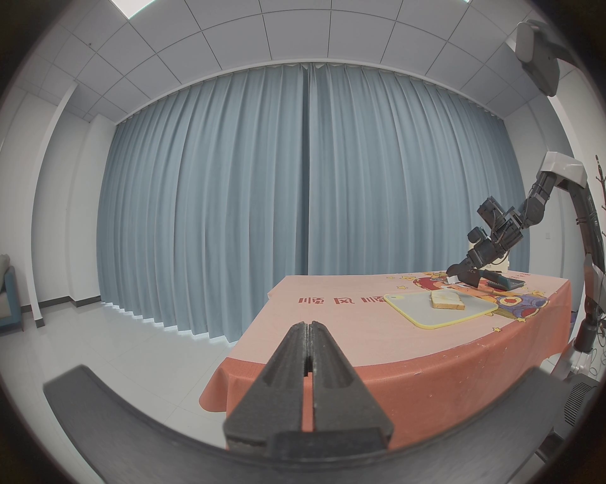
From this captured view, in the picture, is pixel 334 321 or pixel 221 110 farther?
pixel 221 110

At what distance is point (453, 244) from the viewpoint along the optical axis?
3.711ft

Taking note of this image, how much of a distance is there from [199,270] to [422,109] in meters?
2.582

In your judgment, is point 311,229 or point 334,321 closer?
point 334,321

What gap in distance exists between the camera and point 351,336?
23.8 cm

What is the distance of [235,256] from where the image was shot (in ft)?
4.070

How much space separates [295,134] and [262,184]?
0.497 m

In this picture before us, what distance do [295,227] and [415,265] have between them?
1.010m

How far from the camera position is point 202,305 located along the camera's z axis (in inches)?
48.90

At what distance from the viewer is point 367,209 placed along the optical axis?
117.8cm

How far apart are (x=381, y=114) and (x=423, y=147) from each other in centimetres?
48.0

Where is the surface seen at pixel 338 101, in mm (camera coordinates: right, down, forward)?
(320, -1287, 1193)

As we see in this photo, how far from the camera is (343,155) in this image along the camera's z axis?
1.204 metres

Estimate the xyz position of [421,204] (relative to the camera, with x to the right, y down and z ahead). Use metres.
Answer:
(0.967, -0.306, 1.146)

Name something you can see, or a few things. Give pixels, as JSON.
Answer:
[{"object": "ceiling light panel", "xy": [130, 5]}]

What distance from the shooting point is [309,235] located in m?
1.159

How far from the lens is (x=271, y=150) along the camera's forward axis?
1.190 m
